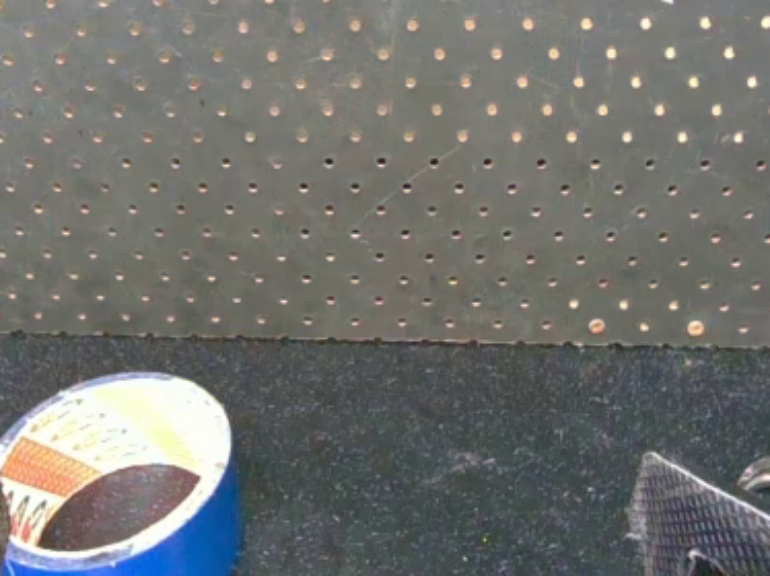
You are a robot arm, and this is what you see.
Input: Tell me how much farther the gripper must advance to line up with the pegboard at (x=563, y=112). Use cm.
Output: 23.3 centimetres
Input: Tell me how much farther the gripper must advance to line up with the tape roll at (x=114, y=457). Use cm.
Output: 14.5 centimetres
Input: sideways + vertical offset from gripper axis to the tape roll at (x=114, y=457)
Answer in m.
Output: left: 0.093 metres, then down: 0.142 metres
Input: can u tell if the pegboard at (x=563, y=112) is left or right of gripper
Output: right
